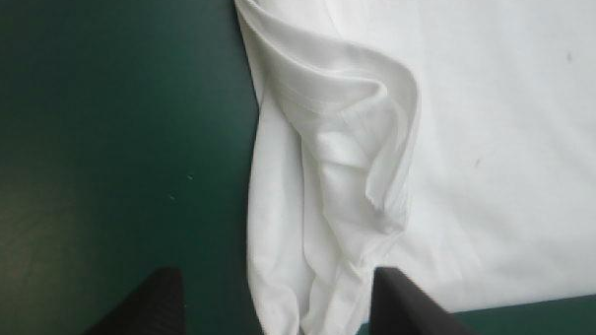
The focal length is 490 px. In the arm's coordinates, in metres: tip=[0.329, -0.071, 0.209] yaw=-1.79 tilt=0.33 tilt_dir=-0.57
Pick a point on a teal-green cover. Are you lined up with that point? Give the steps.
Teal-green cover: pixel (65, 109)
Spot straight below the gripper: (252, 227)
Gap right in the picture ≈ -0.087 m
Gap up in the picture ≈ 0.059 m
Picture right, in the arm's axes = (cos(yaw), sin(yaw)) = (cos(-1.79), sin(-1.79)) = (-0.217, -0.976)
Picture up, in the arm's axes = (-sin(yaw), cos(yaw)) = (0.976, -0.217)
Move = gap right × picture right + gap up × picture up = -0.087 × (-0.217, -0.976) + 0.059 × (0.976, -0.217) = (0.076, 0.072) m
Target = tip + move = (0.329, -0.071) + (0.076, 0.072) = (0.405, 0.001) m
Length of the move = √(0.076² + 0.072²) = 0.105 m
Lined up (within 0.02 m)? 0.105 ≥ 0.02, so no
